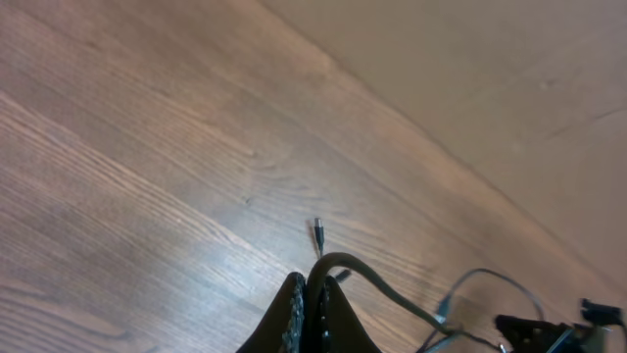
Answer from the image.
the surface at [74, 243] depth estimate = 14.6 in
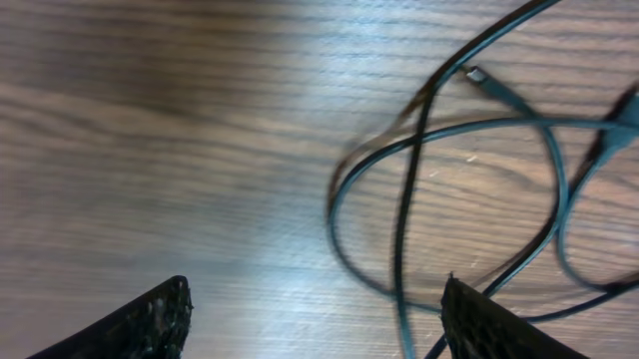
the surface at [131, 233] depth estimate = 5.8 in
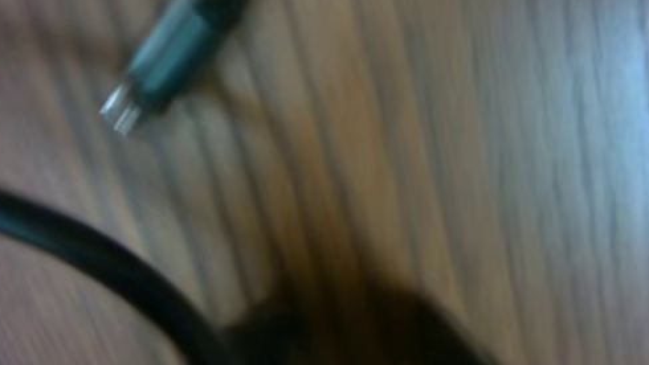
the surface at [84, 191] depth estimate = 3.9 in
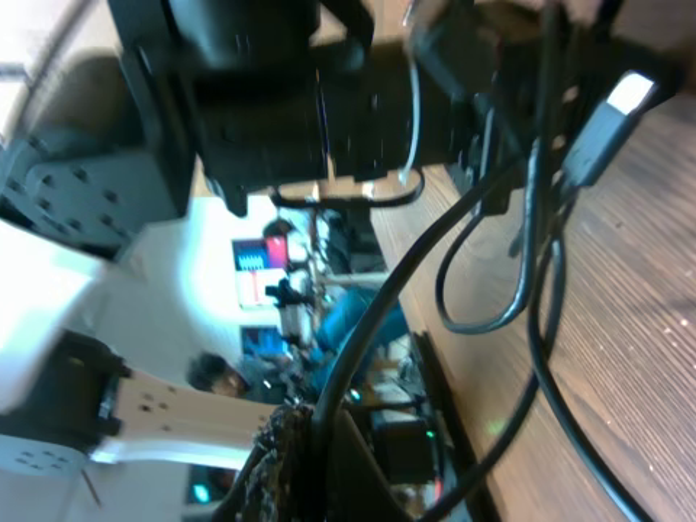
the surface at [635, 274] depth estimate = 9.8 in
